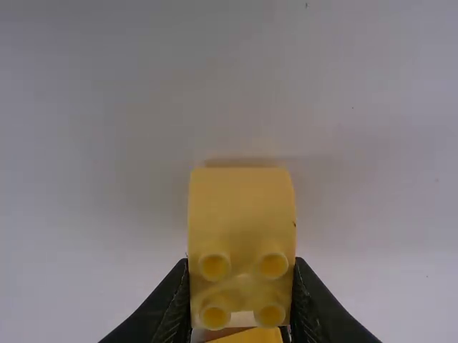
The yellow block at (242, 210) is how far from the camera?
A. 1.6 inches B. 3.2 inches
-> B
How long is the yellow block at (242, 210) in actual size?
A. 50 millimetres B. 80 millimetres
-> A
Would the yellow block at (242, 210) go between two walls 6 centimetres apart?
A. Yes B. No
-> A
